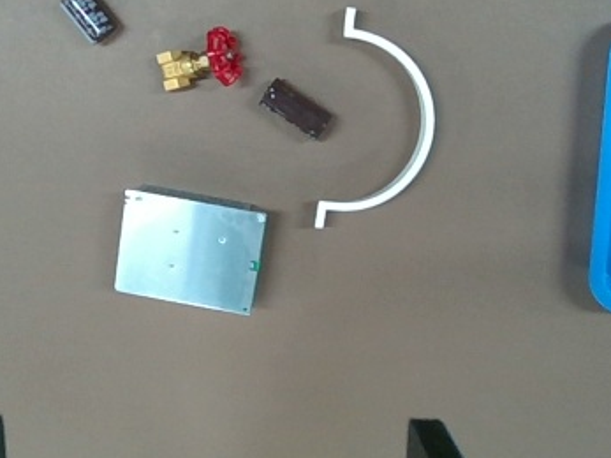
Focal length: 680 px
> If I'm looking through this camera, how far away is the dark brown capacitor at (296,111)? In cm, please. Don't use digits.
sixty-one centimetres
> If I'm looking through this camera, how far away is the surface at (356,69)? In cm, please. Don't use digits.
sixty-two centimetres
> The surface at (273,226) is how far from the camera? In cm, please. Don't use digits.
sixty-five centimetres
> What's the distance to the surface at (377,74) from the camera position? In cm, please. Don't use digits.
sixty-two centimetres
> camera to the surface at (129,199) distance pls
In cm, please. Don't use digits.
sixty-one centimetres
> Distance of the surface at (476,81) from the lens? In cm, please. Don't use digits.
sixty-two centimetres
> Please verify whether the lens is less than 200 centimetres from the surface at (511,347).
yes
